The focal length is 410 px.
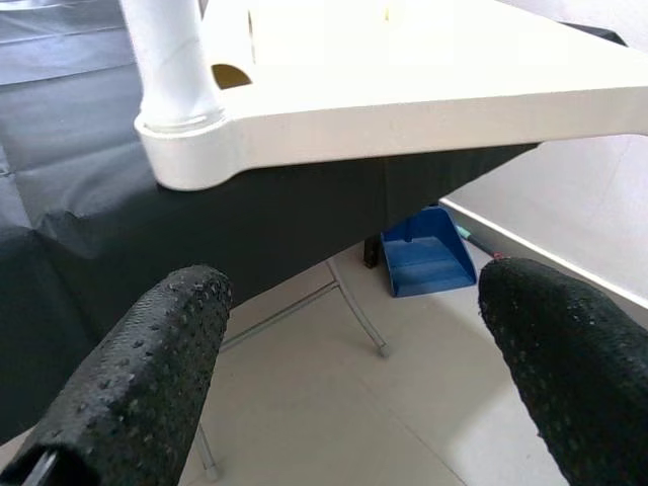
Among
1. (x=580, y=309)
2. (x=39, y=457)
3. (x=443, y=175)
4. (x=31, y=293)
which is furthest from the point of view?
(x=443, y=175)

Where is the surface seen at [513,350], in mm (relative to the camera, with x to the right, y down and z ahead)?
(40, 25, 86)

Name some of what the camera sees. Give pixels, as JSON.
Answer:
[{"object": "blue dustpan", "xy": [425, 263]}]

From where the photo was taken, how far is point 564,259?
3.446ft

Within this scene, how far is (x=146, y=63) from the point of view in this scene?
8.75 inches

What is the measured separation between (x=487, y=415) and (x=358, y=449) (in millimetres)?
292

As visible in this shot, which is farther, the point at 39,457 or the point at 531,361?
the point at 531,361

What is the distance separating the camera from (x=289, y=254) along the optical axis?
34.5 centimetres

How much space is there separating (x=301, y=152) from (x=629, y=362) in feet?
0.79

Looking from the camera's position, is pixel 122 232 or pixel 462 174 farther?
pixel 462 174

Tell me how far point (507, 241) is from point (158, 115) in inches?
43.22

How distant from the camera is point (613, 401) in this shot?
6.0 centimetres

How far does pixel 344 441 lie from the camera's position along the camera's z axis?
32.58 inches

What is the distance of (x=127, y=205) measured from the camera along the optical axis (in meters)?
0.27

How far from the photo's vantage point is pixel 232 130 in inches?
10.28

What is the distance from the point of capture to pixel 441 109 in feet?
0.84

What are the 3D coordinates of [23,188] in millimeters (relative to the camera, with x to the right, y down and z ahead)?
(-205, -31, 275)

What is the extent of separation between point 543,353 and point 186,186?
0.24 metres
